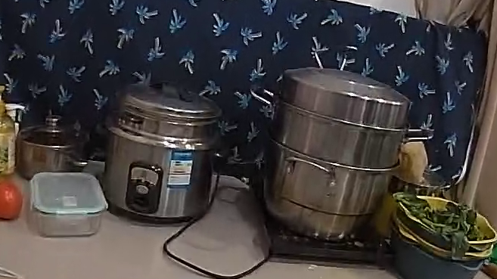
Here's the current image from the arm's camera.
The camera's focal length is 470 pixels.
> Looking at the steel steamer pot at x=339, y=129, how wide is it?
About 27 cm across.
> What is the distance between the camera and the rice cooker?
About 92 cm from the camera.
> how far between the steel steamer pot at x=339, y=129 and the rice cooker at x=163, y=132
Roughly 34 cm.
